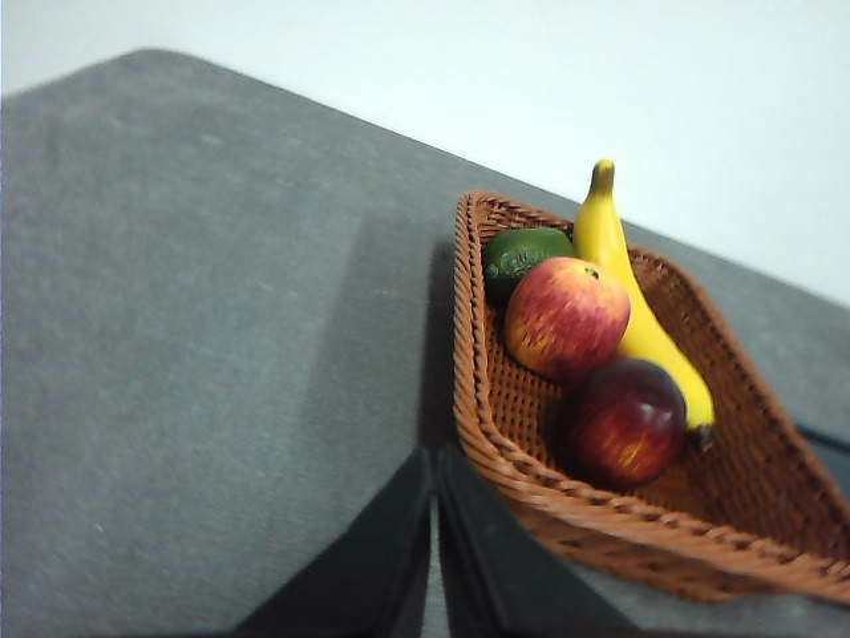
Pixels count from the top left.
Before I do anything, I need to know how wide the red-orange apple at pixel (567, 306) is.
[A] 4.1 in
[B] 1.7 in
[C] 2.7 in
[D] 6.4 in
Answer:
[C]
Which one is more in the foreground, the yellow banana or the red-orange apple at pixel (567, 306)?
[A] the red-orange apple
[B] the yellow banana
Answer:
[A]
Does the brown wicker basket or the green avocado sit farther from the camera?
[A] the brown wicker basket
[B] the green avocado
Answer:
[B]
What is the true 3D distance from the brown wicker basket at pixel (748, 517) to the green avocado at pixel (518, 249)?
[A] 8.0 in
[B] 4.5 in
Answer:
[A]
